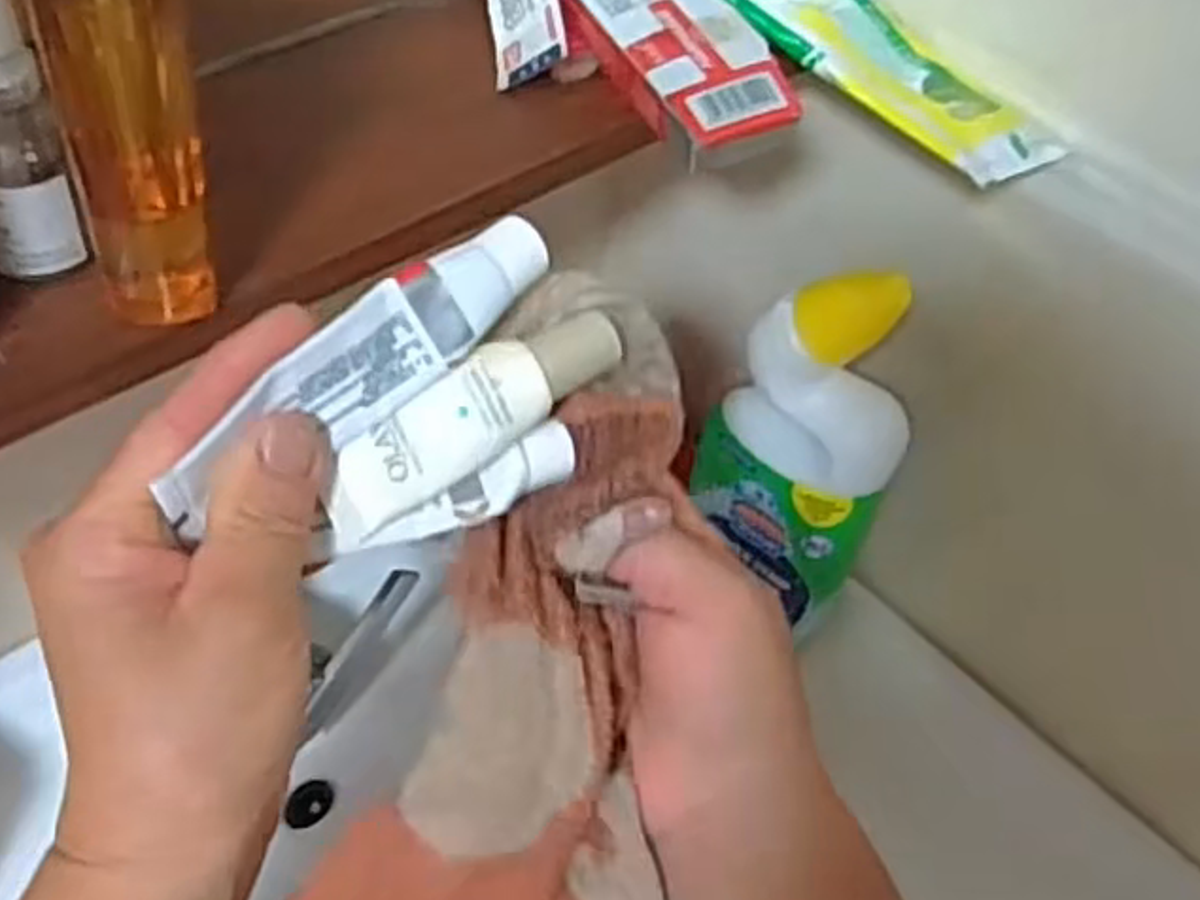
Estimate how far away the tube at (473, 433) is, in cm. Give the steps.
Endpoints: (324, 534), (611, 319)
True size ~ 9.1 cm
Size in pixels = sqrt((611 - 324)**2 + (534 - 319)**2) = 359 px
Focal length ~ 1200 px
Distance from the camera = focal length * true size / size in pixels = 1200 * 9.1 / 359 = 30.4 cm
